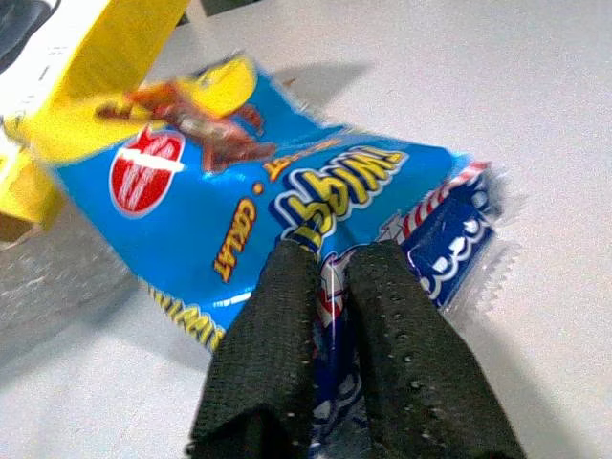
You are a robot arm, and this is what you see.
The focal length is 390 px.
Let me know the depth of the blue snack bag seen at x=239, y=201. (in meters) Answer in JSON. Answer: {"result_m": 0.102}
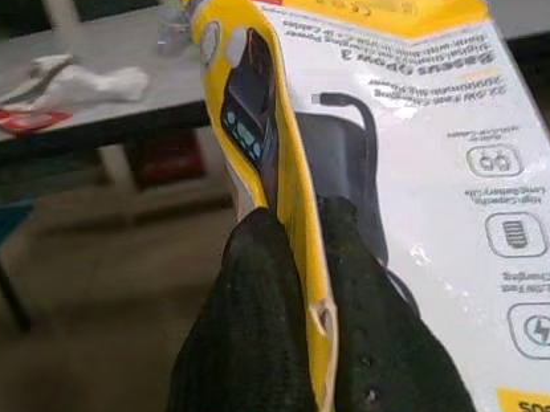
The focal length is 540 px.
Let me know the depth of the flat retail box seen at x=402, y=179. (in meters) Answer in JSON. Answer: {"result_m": 0.134}
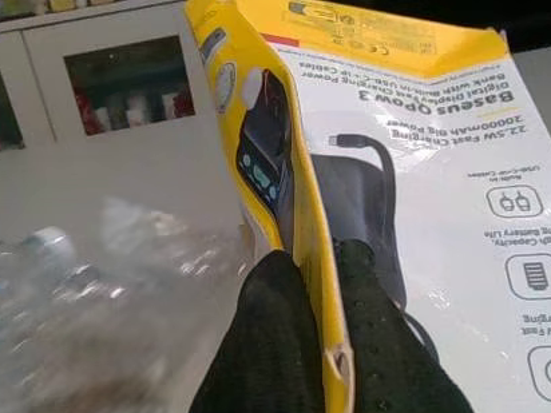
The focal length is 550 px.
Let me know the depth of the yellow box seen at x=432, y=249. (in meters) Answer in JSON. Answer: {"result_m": 0.133}
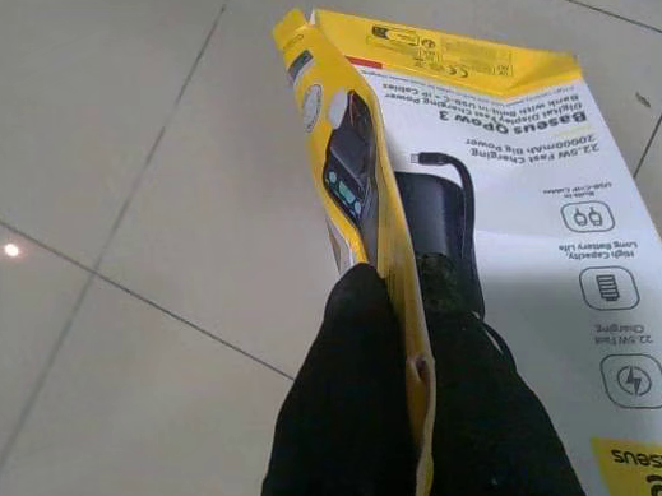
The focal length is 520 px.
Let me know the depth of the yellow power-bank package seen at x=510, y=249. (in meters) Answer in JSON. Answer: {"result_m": 0.131}
